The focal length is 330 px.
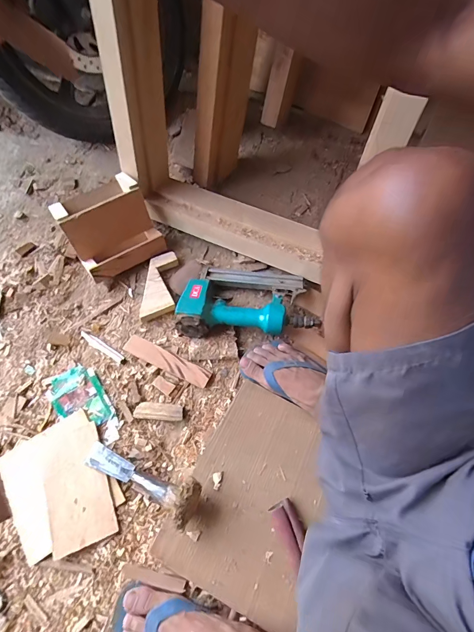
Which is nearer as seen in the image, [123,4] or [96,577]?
[96,577]

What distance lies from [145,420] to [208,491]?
0.159 meters

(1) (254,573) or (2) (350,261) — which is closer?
(2) (350,261)

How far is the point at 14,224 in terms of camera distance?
790mm

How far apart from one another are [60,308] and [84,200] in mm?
237

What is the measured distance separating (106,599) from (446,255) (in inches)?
23.21

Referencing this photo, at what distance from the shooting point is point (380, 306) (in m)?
0.250

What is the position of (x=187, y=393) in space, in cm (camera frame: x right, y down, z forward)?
(-8.7, 13.7, 59.1)

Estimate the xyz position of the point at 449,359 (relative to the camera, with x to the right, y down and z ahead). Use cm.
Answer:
(16.1, 3.3, 25.3)

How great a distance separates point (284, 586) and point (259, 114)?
46.30 inches

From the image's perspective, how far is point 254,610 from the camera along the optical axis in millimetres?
431

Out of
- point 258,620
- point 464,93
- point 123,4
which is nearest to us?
point 464,93

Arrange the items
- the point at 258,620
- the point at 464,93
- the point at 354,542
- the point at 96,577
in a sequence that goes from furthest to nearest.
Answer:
the point at 96,577
the point at 258,620
the point at 354,542
the point at 464,93

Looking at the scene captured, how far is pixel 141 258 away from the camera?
28.00 inches

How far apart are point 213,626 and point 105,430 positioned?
30.5 centimetres

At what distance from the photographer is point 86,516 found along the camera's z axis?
48.9 cm

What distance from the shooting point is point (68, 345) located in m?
0.641

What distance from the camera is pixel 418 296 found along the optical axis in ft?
0.751

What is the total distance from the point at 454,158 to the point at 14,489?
0.669 metres

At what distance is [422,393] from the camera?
0.917 ft

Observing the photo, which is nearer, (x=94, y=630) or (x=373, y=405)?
(x=373, y=405)

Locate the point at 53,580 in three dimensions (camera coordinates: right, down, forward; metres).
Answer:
(-0.257, 0.371, 0.469)

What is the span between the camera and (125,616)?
1.434 feet
